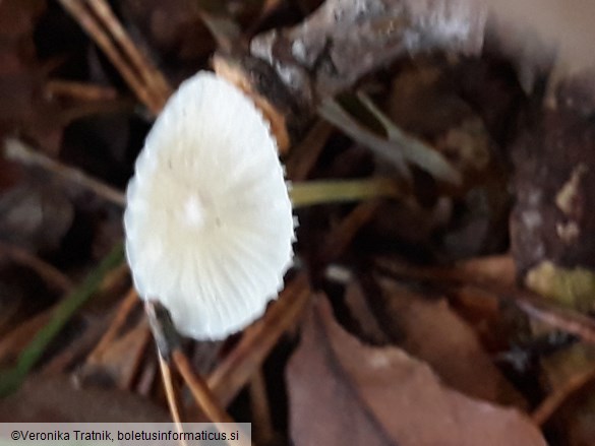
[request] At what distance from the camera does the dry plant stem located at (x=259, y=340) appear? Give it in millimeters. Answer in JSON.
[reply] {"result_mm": 101}
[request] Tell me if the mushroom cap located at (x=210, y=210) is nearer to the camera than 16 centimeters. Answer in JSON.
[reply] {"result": true}
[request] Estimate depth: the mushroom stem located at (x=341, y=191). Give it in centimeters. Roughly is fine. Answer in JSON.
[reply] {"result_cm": 10}
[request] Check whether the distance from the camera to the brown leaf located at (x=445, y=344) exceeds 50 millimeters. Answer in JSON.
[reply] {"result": true}
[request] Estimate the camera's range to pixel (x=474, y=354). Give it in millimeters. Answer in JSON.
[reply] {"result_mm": 95}
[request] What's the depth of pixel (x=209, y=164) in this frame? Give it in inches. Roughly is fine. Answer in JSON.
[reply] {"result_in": 3}
